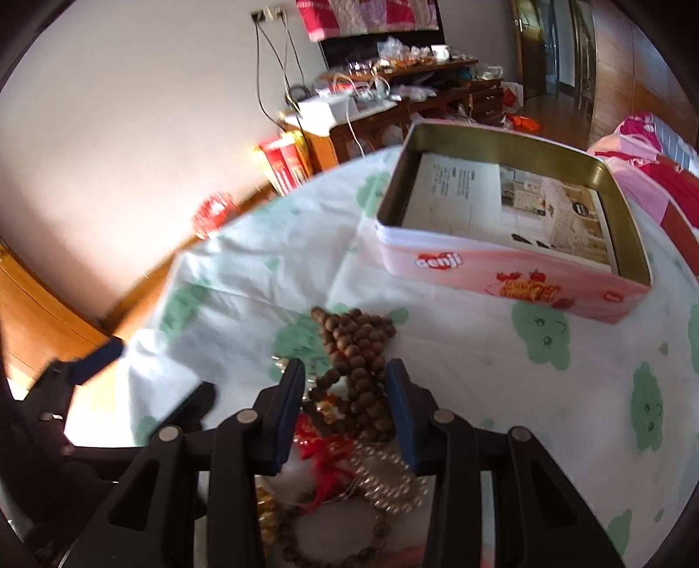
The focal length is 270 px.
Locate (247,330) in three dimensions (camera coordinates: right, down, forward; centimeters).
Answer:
(-6.7, 2.3, 18.2)

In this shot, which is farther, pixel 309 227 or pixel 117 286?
pixel 117 286

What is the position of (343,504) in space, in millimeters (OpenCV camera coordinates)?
(1, 108, 110)

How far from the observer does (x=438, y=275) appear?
0.531 ft

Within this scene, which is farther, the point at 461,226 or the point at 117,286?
the point at 117,286

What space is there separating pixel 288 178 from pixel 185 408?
125.0 cm

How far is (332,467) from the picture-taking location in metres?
0.11

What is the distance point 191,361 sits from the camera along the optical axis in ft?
0.57

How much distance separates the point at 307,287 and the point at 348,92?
1.20 m

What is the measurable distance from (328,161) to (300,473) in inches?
46.79

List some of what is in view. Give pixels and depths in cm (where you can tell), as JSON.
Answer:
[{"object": "pink Genji tin", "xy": [503, 271], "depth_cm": 13.4}, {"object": "brown wooden bead string", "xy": [361, 350]}]

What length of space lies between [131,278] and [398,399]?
1.73 meters

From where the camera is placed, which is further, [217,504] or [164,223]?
[164,223]

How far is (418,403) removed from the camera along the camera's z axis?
0.08 metres

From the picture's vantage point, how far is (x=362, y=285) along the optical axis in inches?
7.31

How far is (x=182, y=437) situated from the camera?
2.46 inches

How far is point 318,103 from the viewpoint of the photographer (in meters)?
0.84

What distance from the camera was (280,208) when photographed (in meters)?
0.25
